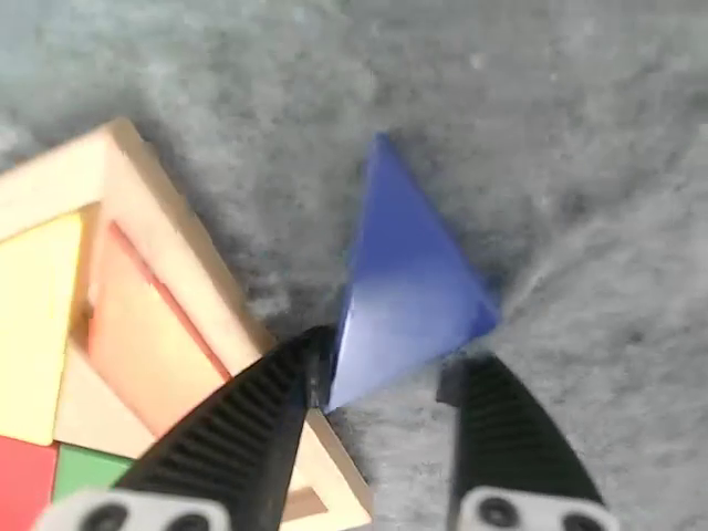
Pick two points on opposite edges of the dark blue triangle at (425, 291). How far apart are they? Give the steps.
Physical span ≈ 3.3 cm
Endpoints: (348, 272), (496, 309)
Span in pixels = √((496 - 348)² + (309 - 272)²) = 153 px
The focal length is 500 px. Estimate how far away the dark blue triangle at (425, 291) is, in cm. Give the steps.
Depth = focal length · physical span / span in pixels = 500 · 3.3 / 153 = 10.8 cm
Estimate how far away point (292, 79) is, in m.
0.094
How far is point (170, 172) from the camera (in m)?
0.104
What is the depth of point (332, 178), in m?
0.104
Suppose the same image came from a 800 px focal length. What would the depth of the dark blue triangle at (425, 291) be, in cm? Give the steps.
Depth = focal length · physical span / span in pixels = 800 · 3.3 / 153 = 17.3 cm
